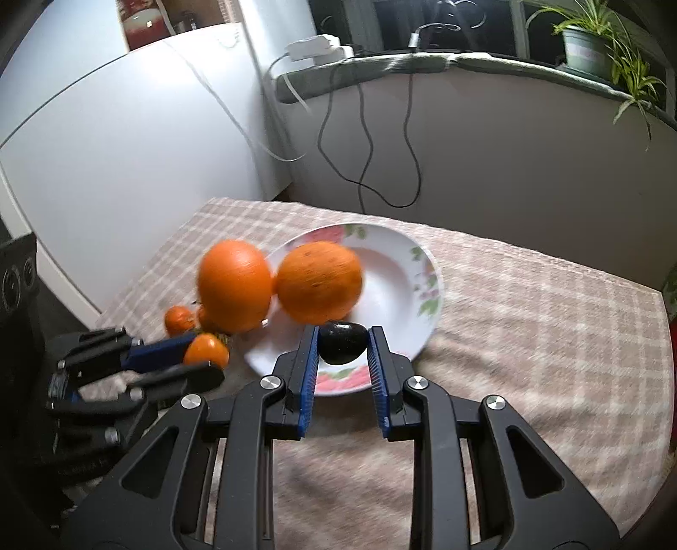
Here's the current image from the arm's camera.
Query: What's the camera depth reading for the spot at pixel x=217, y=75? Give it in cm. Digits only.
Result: 42.8
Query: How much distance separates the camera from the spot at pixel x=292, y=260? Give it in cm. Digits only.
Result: 20.5
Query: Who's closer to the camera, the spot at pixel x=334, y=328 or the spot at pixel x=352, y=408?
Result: spot at pixel x=334, y=328
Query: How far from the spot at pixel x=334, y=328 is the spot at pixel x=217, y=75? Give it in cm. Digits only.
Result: 63.1
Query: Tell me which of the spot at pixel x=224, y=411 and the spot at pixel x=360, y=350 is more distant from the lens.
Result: spot at pixel x=360, y=350
